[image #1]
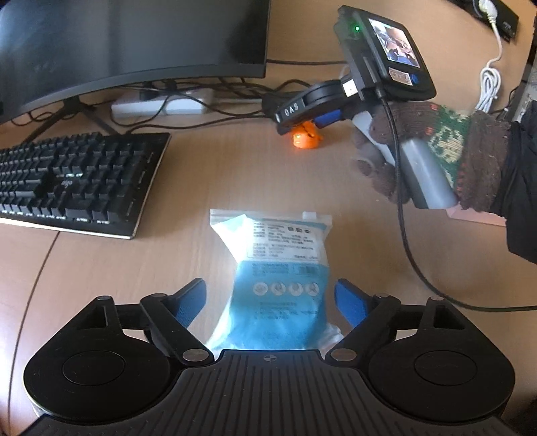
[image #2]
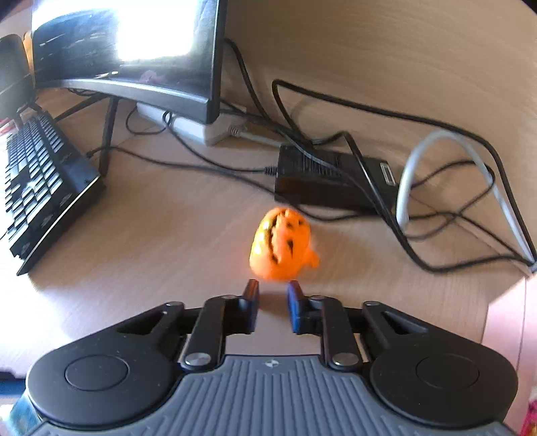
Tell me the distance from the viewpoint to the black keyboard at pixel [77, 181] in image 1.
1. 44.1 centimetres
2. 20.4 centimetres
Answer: 2
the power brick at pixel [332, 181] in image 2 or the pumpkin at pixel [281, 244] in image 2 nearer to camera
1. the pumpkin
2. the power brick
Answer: 1
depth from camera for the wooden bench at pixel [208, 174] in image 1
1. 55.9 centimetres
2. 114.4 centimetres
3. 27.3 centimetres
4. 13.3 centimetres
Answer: 3
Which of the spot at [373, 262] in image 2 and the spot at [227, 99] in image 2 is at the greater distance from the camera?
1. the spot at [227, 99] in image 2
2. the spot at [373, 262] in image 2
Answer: 1
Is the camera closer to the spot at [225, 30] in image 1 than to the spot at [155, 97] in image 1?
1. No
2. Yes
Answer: 2
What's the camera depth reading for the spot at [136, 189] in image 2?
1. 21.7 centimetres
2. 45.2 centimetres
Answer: 1
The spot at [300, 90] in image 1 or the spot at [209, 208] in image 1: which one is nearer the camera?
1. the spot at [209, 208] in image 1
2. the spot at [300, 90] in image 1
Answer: 1
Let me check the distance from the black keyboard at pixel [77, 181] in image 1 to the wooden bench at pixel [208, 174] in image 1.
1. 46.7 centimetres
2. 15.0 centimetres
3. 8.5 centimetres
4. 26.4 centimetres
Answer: 2
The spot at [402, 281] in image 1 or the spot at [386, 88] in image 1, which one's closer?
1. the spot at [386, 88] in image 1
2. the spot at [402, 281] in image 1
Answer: 1
